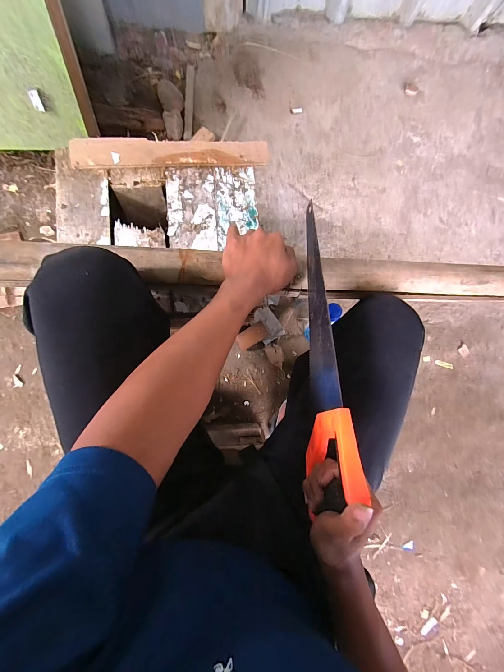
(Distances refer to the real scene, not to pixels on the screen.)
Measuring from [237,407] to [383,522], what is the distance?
1.898 ft

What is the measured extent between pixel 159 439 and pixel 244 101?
1055mm

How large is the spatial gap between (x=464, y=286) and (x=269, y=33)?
1.080 meters

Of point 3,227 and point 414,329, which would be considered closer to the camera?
point 414,329

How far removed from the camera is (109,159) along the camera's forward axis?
1.517 ft

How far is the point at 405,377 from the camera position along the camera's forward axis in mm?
398

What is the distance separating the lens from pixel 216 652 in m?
0.181

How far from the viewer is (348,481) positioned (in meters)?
0.274

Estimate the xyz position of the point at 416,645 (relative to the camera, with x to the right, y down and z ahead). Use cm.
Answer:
(52.9, 99.3, 88.4)

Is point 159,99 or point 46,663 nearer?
point 46,663

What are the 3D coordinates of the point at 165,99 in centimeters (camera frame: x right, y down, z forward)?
(-26.1, -71.4, 83.2)

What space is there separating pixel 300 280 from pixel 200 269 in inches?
6.03

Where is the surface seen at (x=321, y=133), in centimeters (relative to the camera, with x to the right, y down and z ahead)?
(22.8, -66.4, 90.2)

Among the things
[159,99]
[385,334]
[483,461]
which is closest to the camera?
[385,334]

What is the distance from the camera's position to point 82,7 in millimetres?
755

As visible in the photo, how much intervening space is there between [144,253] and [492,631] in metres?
1.587

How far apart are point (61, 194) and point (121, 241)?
0.400ft

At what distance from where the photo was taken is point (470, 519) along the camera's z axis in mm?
912

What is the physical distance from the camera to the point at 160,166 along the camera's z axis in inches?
18.59

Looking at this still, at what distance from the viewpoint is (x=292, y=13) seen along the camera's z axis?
2.964 feet

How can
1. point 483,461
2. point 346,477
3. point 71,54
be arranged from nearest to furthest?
point 346,477, point 71,54, point 483,461

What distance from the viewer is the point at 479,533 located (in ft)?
3.012

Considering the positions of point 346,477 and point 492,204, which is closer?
point 346,477
